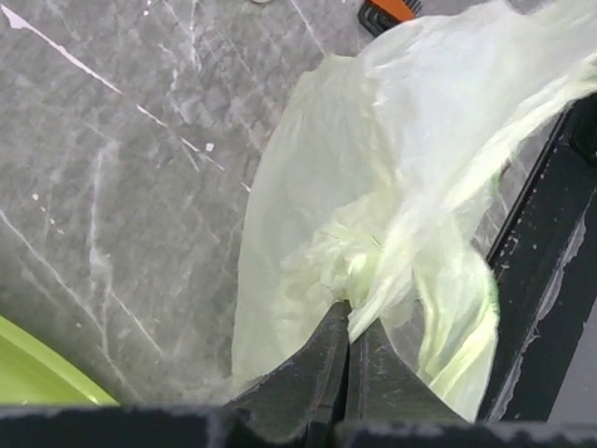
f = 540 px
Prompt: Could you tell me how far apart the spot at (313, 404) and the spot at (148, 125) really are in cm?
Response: 39.8

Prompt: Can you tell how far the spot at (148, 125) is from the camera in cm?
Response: 44.7

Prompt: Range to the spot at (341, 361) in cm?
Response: 10.1

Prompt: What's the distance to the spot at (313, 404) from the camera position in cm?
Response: 8.0

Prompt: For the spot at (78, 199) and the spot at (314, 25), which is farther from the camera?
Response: spot at (314, 25)

